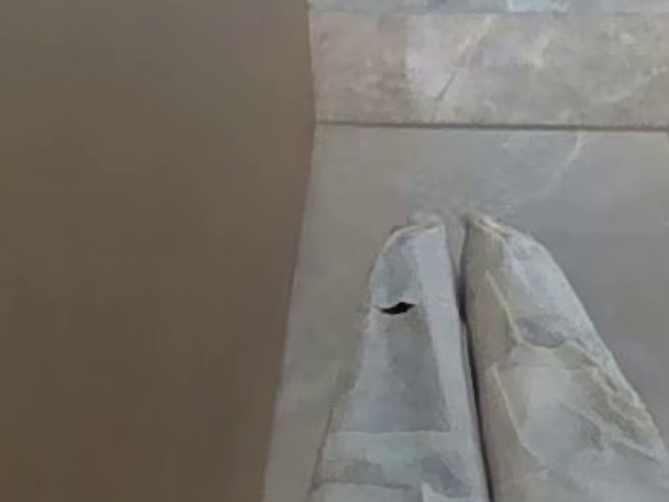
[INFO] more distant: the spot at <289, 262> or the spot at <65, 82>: the spot at <289, 262>
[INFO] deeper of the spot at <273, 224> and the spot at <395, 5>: the spot at <395, 5>
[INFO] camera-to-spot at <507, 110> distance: 1.316 m
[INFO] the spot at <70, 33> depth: 0.422 m
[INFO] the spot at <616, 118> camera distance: 1.296 m
